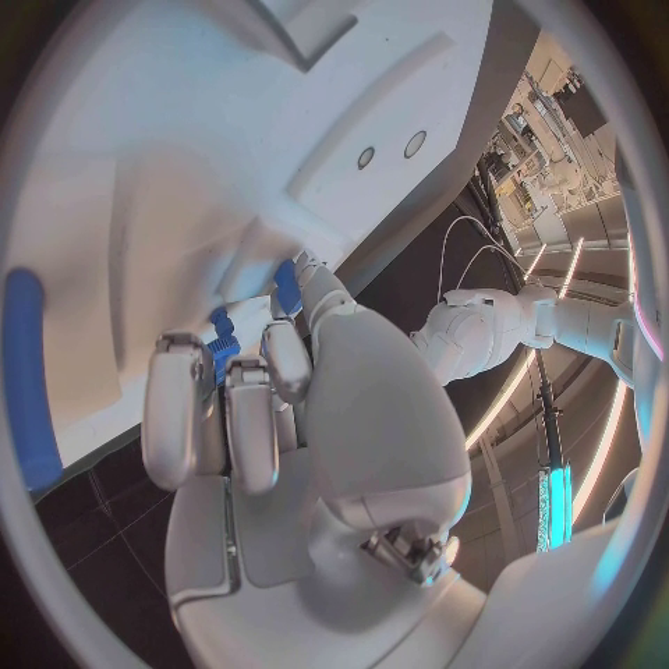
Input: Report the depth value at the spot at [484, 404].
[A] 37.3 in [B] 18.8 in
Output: A
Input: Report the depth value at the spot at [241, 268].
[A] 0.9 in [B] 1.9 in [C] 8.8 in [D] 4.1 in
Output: D
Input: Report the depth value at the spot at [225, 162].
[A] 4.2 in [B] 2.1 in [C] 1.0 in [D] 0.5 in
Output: B
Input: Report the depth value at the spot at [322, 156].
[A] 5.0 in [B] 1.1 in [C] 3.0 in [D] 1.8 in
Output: C
